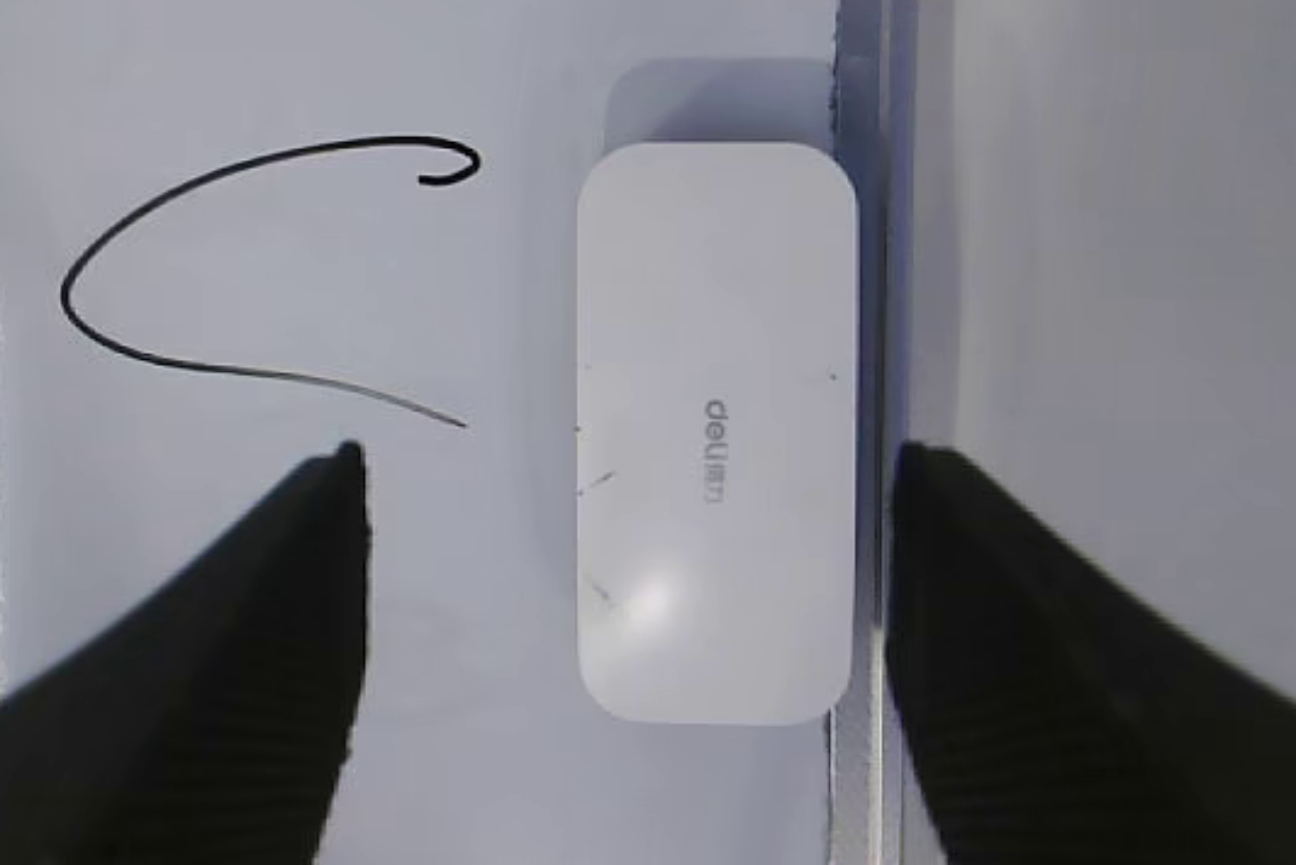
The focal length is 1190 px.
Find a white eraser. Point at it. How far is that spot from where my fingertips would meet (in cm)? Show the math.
Where the fingertips would meet: pixel (625, 530), depth ≈ 12.1 cm
White eraser: pixel (714, 249), depth ≈ 25.9 cm
Ahead = object depth - fingertip depth = 25.9 - 12.1 = 13.8 cm
Right of the fingertips ≈ 1.8 cm
Down from the fingertips ≈ -3.2 cm
Total distance = √(ahead² + right² + down²) = √(13.8² + 1.8² + (-3.2)²) = 14.3 cm
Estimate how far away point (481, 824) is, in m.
0.308
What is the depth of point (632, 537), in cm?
26.4
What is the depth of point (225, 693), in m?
0.079
